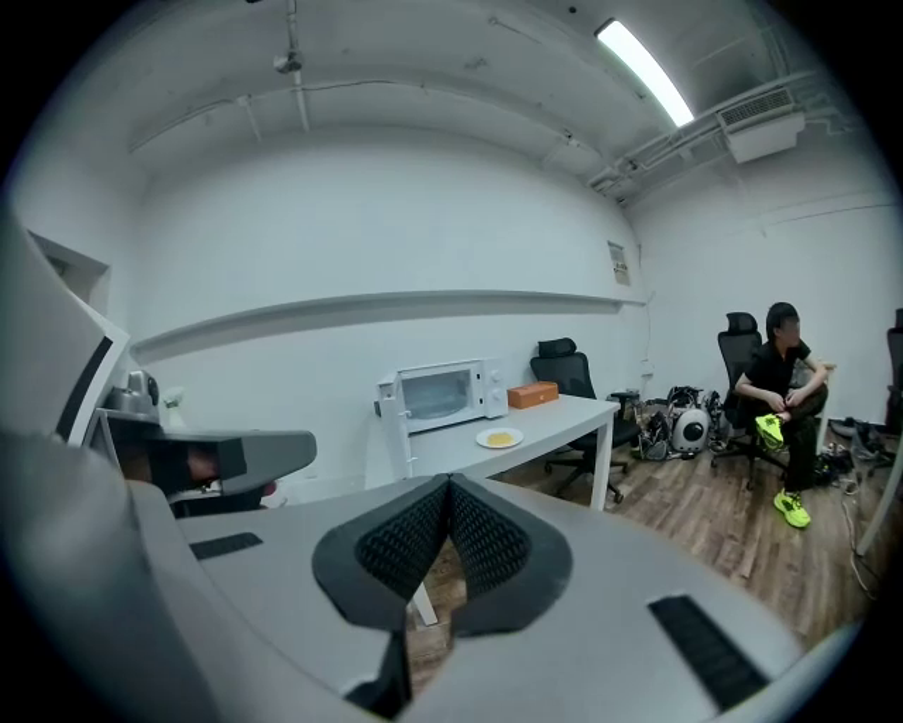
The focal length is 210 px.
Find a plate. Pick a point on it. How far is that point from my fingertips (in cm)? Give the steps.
Where the fingertips would meet: at (439, 466), depth ≈ 10.7 cm
Plate: at (500, 438), depth ≈ 66.7 cm
Ahead = object depth - fingertip depth = 66.7 - 10.7 = 56.0 cm
Right of the fingertips ≈ 16.3 cm
Down from the fingertips ≈ 18.2 cm
Straight-line distance = √(ahead² + right² + down²) = √(56.0² + 16.3² + 18.2²) = 61.1 cm
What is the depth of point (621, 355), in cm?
227.8
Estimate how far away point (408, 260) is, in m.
1.32
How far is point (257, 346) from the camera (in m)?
1.12
